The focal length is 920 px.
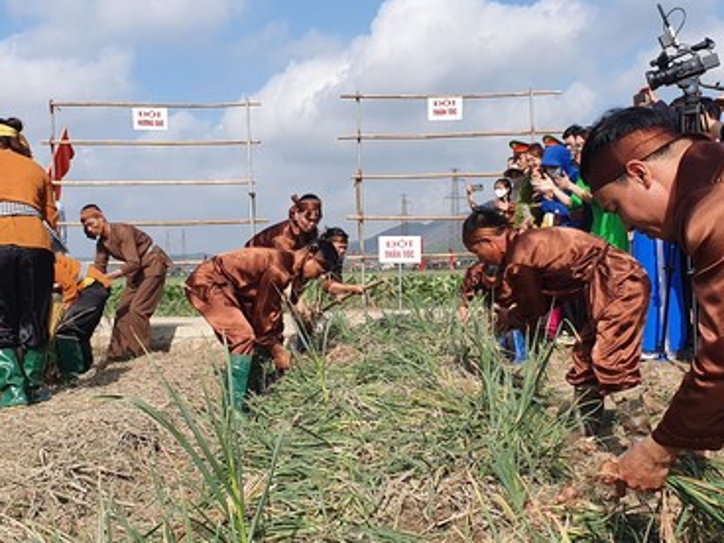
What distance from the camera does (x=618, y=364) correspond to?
4.03 metres

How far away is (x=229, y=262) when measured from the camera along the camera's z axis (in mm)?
5434

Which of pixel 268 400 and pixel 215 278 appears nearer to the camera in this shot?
pixel 268 400

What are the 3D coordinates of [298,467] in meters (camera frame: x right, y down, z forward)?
(-0.20, 0.61, 2.92)

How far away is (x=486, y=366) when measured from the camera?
3.13 metres

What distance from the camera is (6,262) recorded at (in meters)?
5.21

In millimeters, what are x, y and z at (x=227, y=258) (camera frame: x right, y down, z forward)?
(-788, -75, 5458)

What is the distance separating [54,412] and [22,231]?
104 centimetres

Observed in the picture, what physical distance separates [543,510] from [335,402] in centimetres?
130

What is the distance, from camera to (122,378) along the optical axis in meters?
6.64

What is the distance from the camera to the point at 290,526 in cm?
255

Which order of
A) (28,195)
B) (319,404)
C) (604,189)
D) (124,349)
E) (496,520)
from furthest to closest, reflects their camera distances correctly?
(124,349) > (28,195) > (319,404) > (496,520) > (604,189)

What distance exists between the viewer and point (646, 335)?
5.99 meters

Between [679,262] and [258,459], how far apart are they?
11.3 feet

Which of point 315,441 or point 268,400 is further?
point 268,400

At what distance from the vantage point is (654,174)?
211 centimetres

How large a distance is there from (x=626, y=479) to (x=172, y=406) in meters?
3.40

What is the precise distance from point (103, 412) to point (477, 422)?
2359 mm

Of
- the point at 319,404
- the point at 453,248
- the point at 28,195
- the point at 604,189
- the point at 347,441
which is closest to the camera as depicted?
the point at 604,189

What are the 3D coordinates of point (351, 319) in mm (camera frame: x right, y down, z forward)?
(-79, 363, 6972)

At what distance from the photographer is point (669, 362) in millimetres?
5758

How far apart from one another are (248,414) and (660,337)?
123 inches

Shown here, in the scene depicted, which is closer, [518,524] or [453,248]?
[518,524]
